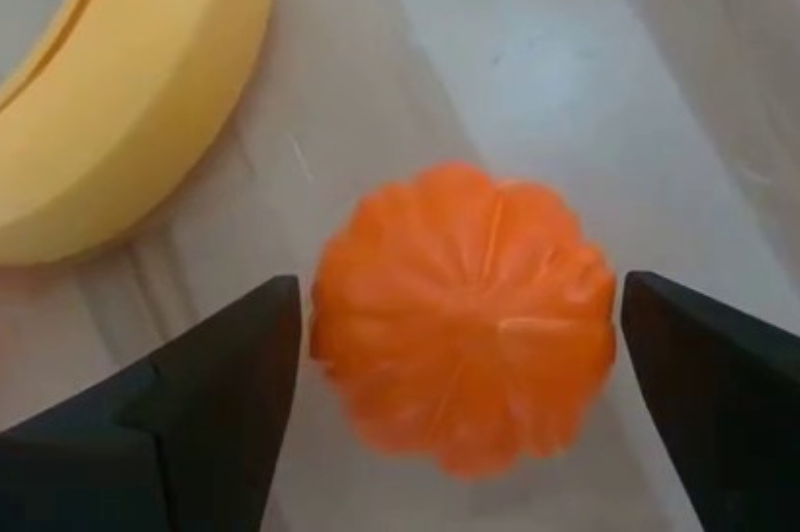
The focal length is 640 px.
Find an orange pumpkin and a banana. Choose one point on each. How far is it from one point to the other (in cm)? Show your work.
Orange pumpkin: at (464, 331), depth ~ 8.8 cm
Banana: at (81, 143), depth ~ 10.5 cm
Difference across the image ~ 6.7 cm
Depth difference = 10.5 - 8.8 = 1.7 cm
Straight-line distance = sqrt(difference across the image**2 + depth difference**2) = sqrt(6.7**2 + 1.7**2) = 6.9 cm
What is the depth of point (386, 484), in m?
0.126
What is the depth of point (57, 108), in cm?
10.5
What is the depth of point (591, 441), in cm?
12.5
